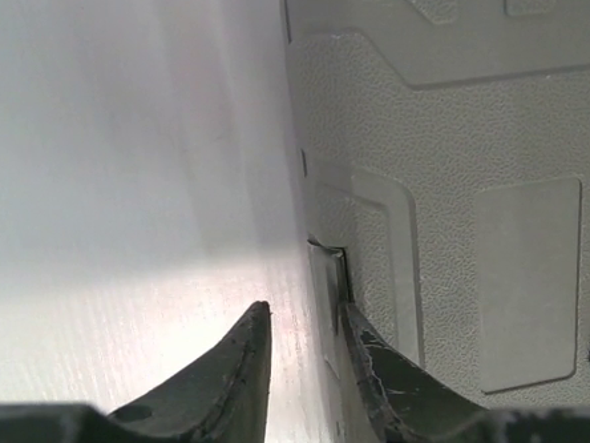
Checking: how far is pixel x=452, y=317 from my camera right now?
15.1 cm
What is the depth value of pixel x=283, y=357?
19.6 cm
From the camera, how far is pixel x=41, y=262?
17.8 cm
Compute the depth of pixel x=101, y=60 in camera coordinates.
16.6 cm
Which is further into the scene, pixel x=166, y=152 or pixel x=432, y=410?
Pixel x=166, y=152
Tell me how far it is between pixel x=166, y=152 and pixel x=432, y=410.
12.9 cm
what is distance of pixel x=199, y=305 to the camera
18.8 cm
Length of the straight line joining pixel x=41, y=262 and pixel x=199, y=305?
5.5 cm
